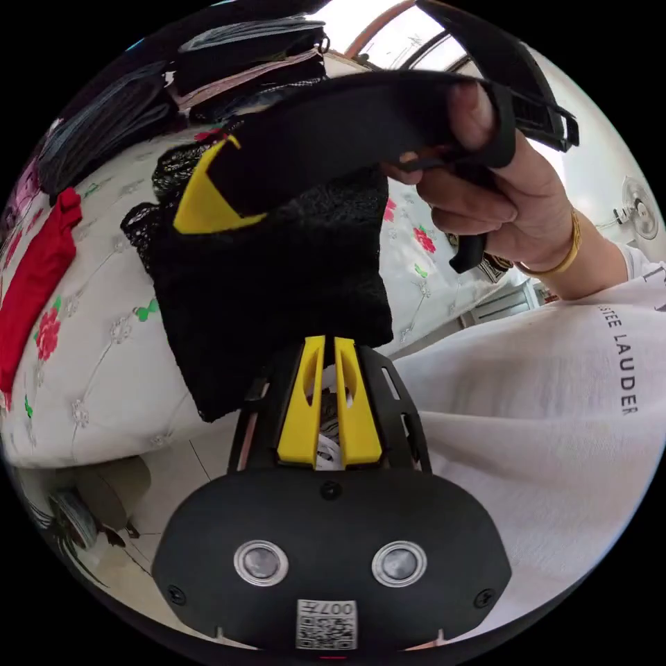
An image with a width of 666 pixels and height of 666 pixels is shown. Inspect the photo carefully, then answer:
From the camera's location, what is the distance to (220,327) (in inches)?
7.28

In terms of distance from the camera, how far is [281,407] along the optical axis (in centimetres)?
7.5

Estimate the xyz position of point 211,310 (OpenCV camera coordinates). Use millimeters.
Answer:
(-134, -29, 182)

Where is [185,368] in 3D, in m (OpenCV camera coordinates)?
(-0.160, 0.033, 0.168)

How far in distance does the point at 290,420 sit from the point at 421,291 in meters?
0.392

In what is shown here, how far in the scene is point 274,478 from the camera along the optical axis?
47mm

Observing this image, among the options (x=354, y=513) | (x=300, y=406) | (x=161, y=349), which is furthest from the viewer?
(x=161, y=349)

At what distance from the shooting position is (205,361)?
0.175 meters

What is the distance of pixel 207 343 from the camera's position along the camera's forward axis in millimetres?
178

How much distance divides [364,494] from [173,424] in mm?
233

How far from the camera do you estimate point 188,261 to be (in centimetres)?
17.1

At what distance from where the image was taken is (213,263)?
182mm

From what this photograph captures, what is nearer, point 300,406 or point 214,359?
point 300,406

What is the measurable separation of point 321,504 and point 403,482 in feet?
0.082

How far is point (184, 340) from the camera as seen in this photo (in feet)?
0.557

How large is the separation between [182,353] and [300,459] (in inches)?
7.45

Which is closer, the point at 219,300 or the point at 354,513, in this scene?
the point at 354,513

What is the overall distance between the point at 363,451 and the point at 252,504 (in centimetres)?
4.0

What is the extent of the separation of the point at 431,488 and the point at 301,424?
5.1cm

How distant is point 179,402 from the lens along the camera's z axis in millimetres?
167

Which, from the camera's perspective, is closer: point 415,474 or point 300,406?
point 415,474

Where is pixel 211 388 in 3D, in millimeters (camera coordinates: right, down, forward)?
(-130, 52, 174)

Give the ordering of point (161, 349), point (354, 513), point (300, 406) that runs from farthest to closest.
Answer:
1. point (161, 349)
2. point (300, 406)
3. point (354, 513)
